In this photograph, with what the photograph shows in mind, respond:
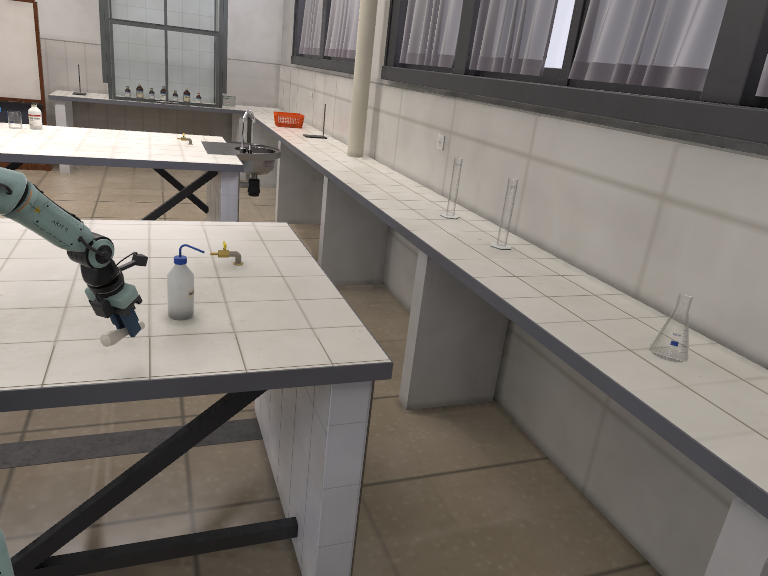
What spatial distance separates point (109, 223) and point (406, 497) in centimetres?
152.7

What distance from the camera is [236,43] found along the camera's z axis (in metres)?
7.475

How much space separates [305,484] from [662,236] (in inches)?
55.09

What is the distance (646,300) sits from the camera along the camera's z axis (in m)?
2.061

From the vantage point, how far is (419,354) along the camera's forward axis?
2.743 metres

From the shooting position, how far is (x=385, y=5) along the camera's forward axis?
14.037 ft

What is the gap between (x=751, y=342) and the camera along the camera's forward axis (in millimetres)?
1701

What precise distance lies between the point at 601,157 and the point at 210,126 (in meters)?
6.457

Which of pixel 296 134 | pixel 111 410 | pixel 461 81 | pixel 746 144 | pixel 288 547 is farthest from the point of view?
pixel 296 134

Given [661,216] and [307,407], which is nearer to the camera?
[307,407]

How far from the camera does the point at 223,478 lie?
2247mm

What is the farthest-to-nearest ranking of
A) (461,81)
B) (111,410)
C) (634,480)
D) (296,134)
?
(296,134)
(461,81)
(111,410)
(634,480)

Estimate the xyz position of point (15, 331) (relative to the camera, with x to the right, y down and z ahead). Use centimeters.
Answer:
(-85.6, 10.1, 139.1)

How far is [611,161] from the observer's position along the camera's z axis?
2201 mm

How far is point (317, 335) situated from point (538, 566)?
1.159 metres

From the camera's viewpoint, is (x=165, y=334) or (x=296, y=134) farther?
(x=296, y=134)

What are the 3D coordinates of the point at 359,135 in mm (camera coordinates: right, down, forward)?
(-183, -1141, 4481)

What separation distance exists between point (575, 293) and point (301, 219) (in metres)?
4.018

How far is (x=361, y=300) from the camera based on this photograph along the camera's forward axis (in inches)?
161.01

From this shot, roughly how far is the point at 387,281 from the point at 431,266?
5.794 feet

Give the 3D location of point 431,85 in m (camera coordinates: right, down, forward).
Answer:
(0.276, -1.178, 3.486)

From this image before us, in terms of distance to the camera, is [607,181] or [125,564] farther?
[607,181]

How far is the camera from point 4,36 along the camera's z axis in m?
6.205
